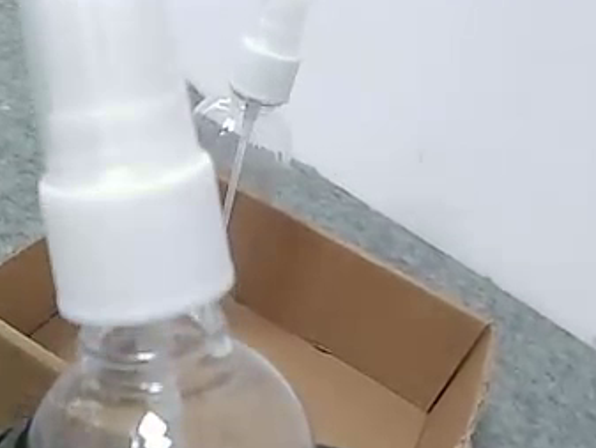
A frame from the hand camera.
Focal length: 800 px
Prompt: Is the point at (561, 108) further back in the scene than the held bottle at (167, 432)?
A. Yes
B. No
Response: A

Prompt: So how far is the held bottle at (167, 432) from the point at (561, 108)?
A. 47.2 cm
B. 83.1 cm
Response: A

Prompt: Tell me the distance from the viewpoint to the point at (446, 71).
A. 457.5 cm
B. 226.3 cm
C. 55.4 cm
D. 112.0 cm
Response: C

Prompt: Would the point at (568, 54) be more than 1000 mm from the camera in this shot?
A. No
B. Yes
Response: A

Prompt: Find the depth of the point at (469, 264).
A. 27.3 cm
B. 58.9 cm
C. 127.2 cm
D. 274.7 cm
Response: B

